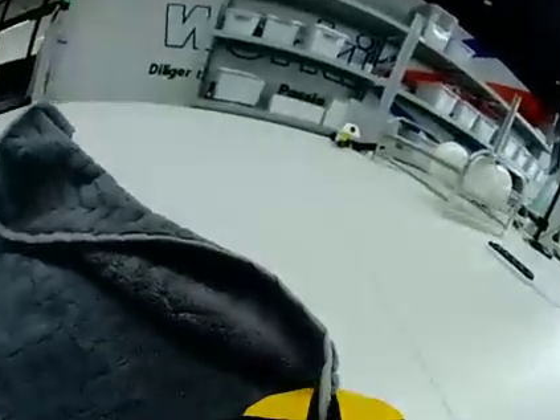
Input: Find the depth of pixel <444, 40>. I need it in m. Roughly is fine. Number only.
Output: 1.94
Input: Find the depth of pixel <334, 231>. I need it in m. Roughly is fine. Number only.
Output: 0.29
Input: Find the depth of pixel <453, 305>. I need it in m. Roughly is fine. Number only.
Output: 0.21
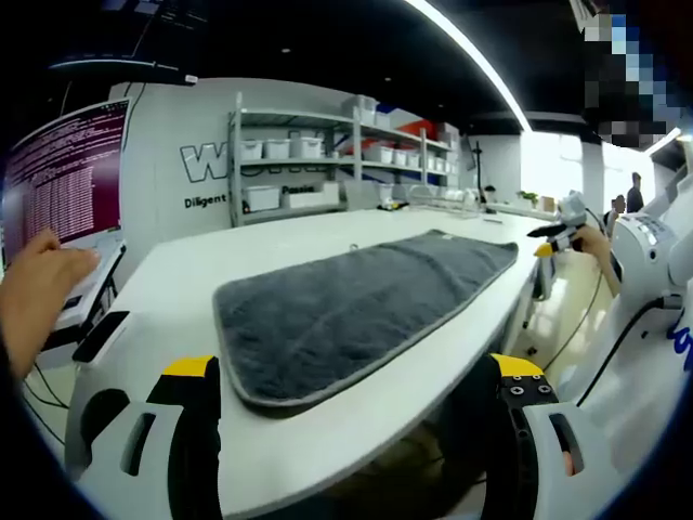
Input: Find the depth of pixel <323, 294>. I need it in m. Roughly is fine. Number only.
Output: 0.36
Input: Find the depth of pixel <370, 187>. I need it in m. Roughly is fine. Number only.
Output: 2.76
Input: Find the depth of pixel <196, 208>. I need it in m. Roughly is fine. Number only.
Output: 2.23
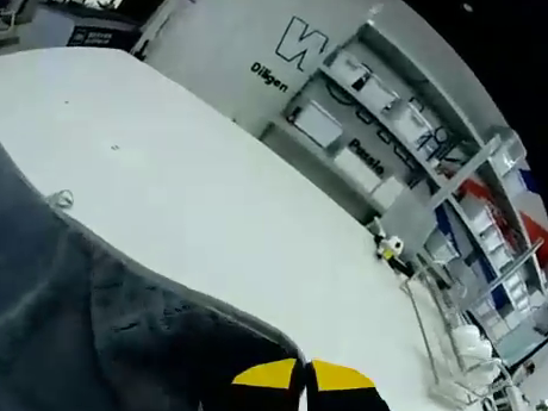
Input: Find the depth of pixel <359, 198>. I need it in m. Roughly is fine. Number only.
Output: 2.50
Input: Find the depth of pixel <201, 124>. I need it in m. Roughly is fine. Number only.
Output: 0.71
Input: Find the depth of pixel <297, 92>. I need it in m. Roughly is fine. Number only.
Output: 2.34
